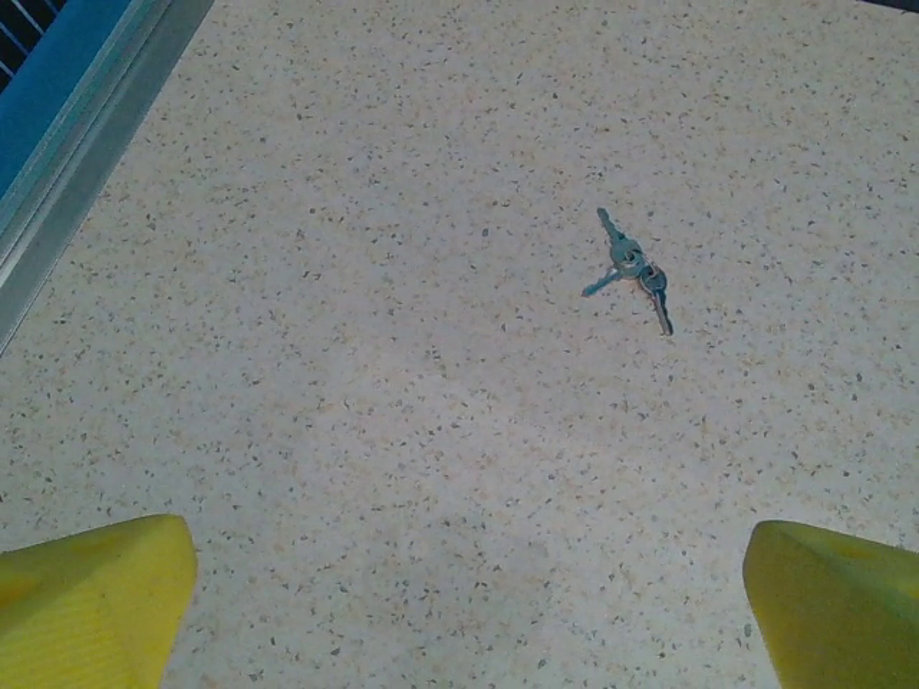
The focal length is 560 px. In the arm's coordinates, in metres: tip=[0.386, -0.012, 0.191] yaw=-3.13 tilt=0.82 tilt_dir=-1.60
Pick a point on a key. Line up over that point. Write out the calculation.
Key: pixel (652, 279)
Where the gripper would land: (451, 545)
Gap right in the image: about 0.108 m
Gap up in the image: about 0.137 m
Image right, in the arm's axes = (cos(yaw), sin(yaw)) = (cos(-3.13), sin(-3.13)) = (-1.000, -0.012)
Image up, in the arm's axes = (-sin(yaw), cos(yaw)) = (0.012, -1.000)
Move = gap right * image right + gap up * image up = 0.108 * (-1.000, -0.012) + 0.137 * (0.012, -1.000) = (-0.106, -0.138) m
Target = tip + move = (0.386, -0.012) + (-0.106, -0.138) = (0.280, -0.150) m
Length of the move = sqrt((-0.106)^2 + (-0.138)^2) = 0.174 m
Lined up before moving (within 0.02 m)? 0.174 >= 0.02, so no
